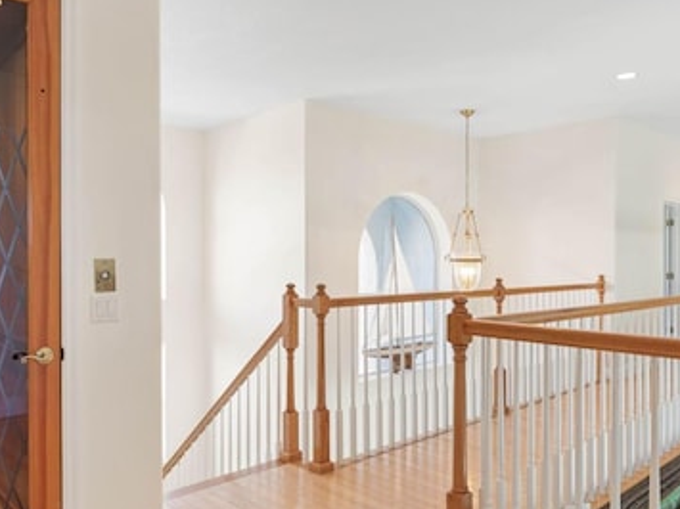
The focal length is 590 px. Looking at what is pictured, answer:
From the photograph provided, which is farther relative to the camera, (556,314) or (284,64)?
(284,64)

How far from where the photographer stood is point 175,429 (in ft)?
22.2

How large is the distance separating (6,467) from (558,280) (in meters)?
5.88

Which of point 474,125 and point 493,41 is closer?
point 493,41

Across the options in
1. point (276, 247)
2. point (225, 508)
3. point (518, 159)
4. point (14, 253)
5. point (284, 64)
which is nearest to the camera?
point (14, 253)

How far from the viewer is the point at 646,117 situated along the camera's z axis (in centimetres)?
628

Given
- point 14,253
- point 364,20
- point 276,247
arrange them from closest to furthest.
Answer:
1. point 14,253
2. point 364,20
3. point 276,247

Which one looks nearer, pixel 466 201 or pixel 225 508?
pixel 225 508

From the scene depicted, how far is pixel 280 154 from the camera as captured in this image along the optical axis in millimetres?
5819

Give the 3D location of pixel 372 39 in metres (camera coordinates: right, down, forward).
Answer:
(0.23, -1.47, 4.07)

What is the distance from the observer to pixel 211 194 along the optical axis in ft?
22.2

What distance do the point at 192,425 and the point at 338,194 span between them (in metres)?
3.19

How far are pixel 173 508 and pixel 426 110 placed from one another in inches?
172

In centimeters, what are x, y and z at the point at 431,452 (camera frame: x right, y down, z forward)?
(64, 138, 405)

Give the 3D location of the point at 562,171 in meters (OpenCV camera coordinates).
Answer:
(2.55, -0.95, 6.71)

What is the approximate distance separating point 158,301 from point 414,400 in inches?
89.8

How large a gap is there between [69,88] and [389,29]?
2177 mm

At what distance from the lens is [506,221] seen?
723 centimetres

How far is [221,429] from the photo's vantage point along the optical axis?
5.17 metres

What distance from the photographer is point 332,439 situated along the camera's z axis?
4084 mm

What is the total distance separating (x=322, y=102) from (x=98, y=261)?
3527mm

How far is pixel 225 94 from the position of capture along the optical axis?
5385 millimetres

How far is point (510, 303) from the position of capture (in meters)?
6.00
